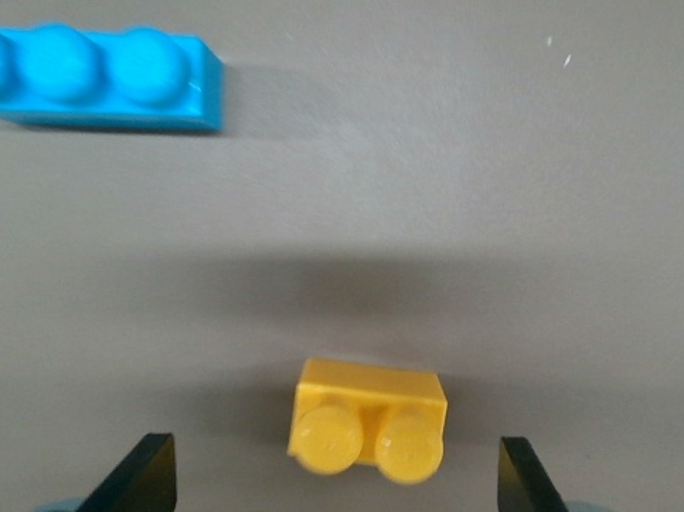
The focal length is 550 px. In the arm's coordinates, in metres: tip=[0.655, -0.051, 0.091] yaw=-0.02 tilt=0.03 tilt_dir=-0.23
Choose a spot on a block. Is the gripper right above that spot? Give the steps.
Block: pixel (367, 415)
Spot straight below the gripper: (346, 349)
Offset right in the picture: about 0.009 m
Offset up in the picture: about -0.018 m
Picture right, in the arm's axes = (cos(yaw), sin(yaw)) = (cos(-0.02), sin(-0.02)) = (1.000, -0.020)
Picture up, in the arm's axes = (-sin(yaw), cos(yaw)) = (0.020, 1.000)
Move = offset right * picture right + offset up * picture up = 0.009 * (1.000, -0.020) + (-0.018) * (0.020, 1.000) = (0.009, -0.018) m
New position = tip + move = (0.655, -0.051) + (0.009, -0.018) = (0.664, -0.069) m
Length of the move = sqrt(0.009^2 + (-0.018)^2) = 0.02012 m
Lined up (within 0.02 m)? 0.02012 >= 0.02, so no
